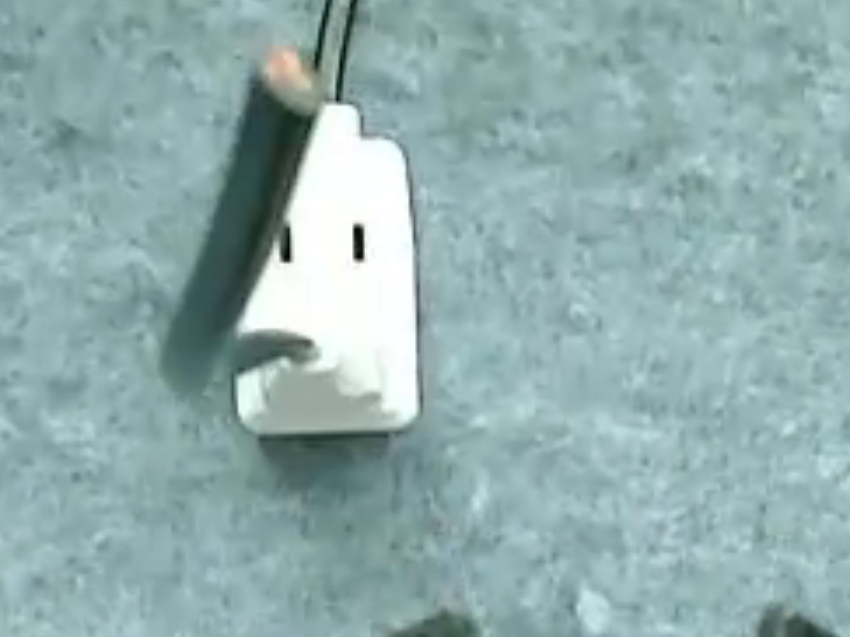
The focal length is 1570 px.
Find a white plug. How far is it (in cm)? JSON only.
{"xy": [334, 299], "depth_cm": 25.7}
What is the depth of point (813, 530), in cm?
27.8
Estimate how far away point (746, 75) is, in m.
0.28
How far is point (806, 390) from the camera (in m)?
0.28
